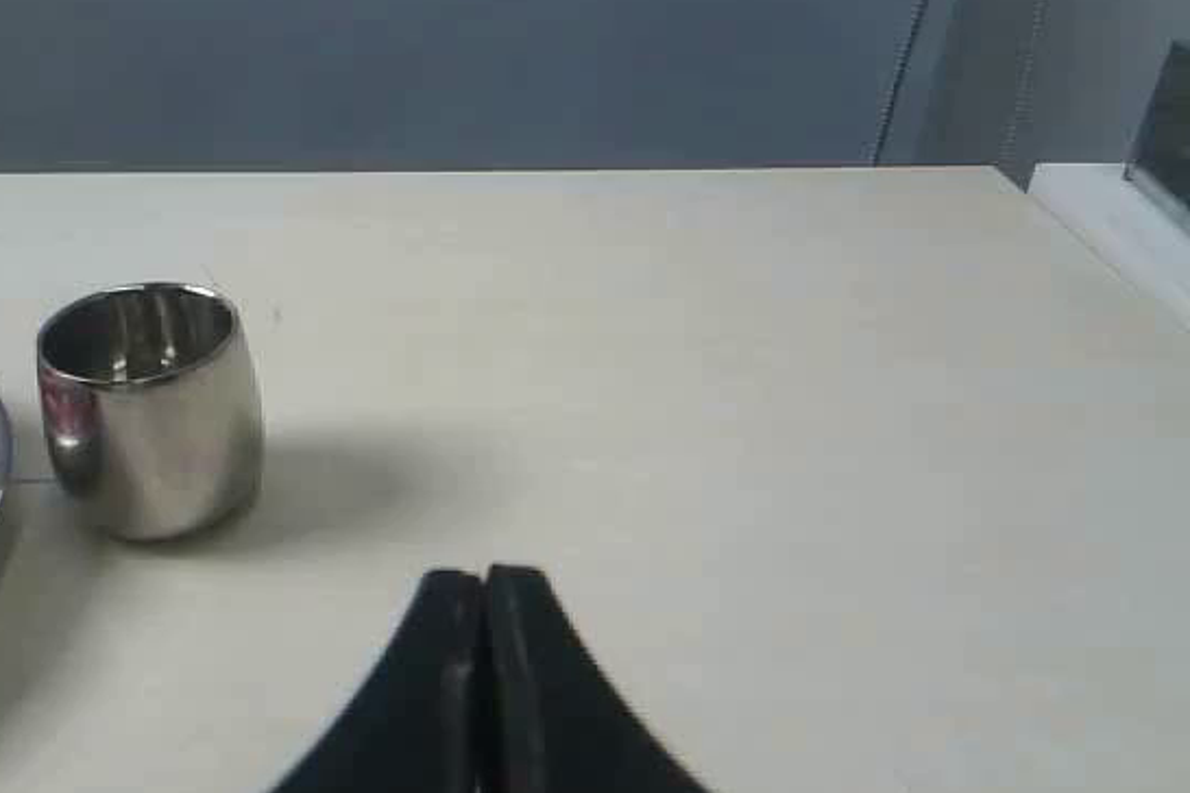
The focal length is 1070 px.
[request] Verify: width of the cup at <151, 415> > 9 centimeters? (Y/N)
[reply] N
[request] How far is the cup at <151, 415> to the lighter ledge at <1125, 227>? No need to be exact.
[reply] around 54 centimeters
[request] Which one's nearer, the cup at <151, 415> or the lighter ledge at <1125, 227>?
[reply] the cup
